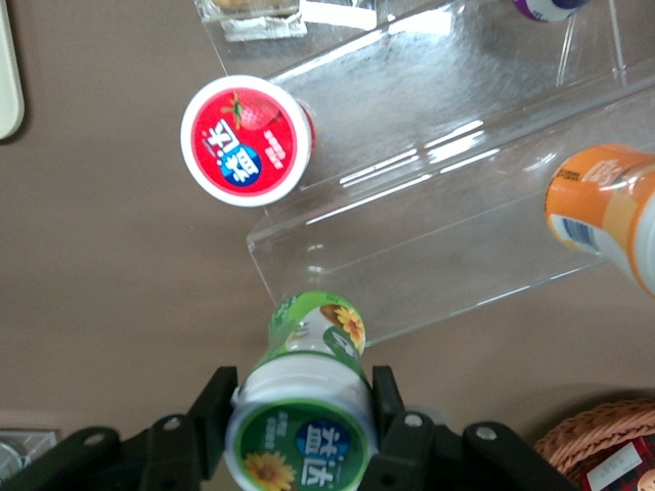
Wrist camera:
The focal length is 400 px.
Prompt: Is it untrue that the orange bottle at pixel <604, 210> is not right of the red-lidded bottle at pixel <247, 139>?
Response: yes

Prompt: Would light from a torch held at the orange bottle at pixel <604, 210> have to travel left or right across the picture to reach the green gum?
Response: left

